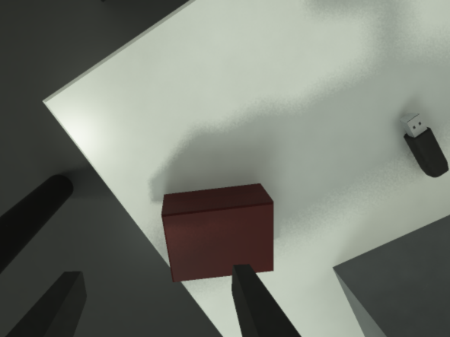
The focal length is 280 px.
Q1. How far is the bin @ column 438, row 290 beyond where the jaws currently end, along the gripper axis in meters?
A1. 0.020

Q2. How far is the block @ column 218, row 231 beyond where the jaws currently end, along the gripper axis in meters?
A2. 0.038

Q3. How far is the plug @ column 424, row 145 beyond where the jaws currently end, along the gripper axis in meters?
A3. 0.054

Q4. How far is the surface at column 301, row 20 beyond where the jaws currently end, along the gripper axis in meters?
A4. 0.066

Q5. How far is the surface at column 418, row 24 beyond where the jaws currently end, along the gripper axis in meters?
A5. 0.065

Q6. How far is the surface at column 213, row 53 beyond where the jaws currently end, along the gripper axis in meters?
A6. 0.067

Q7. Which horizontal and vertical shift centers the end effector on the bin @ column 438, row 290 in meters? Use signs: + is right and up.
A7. +0.160, -0.031

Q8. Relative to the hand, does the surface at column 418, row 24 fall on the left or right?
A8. right

